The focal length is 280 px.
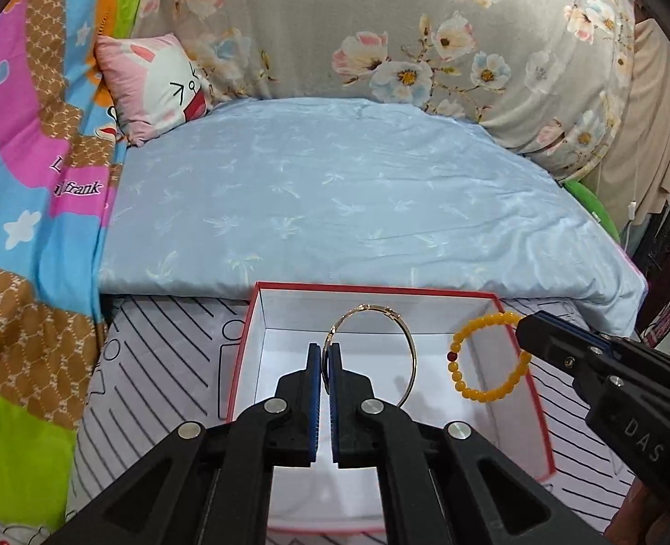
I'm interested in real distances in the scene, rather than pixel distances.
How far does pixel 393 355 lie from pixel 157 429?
230 mm

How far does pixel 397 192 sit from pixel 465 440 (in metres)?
0.416

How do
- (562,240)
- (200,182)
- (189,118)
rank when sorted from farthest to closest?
(189,118)
(562,240)
(200,182)

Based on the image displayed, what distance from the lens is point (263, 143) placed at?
53.1 cm

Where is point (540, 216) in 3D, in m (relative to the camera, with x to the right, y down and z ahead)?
(0.460, -0.127, 0.492)

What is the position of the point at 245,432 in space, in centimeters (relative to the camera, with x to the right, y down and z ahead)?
(-2.4, 4.3, 6.3)

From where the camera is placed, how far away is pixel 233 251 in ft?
0.943

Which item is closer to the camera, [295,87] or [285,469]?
[285,469]

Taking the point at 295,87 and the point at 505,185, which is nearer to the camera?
the point at 505,185

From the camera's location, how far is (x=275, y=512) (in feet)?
0.478

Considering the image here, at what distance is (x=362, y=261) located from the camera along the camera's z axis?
0.997 feet

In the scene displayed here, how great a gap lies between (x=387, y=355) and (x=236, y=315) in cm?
15.8

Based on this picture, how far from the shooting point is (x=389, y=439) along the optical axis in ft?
0.205

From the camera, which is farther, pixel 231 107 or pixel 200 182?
pixel 231 107

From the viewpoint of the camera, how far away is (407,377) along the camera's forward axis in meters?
0.244

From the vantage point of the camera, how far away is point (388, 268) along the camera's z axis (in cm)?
30.0

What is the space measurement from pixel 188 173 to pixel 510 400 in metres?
0.541

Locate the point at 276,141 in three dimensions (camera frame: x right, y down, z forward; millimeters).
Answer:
(-123, -280, 543)

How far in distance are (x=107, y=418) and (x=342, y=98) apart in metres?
1.021

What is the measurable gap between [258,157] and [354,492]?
1.681 ft

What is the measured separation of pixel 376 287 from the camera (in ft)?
0.783

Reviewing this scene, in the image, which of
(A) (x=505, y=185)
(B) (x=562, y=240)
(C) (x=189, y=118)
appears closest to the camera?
(B) (x=562, y=240)

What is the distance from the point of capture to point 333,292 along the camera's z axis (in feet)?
0.772
